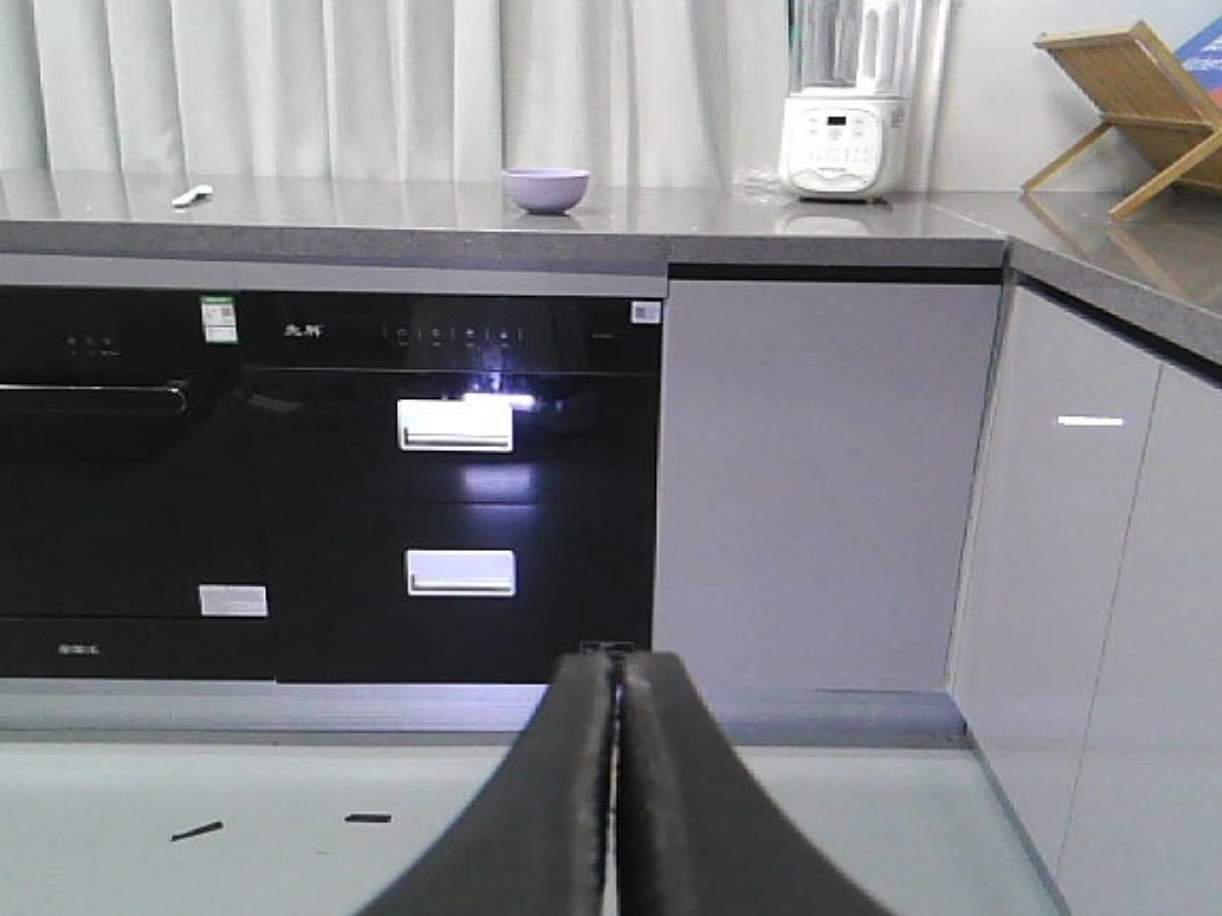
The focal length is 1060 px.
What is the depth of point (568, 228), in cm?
143.6
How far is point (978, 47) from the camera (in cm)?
189.1
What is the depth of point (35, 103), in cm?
196.9
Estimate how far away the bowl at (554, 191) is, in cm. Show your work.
True size ~ 11.0 cm
Opposite edges: (506, 191), (583, 191)
Size in the image = 583 - 506 = 77 px
Depth = focal length * true size / size in the image = 1060 * 11.0 / 77 = 151.4 cm
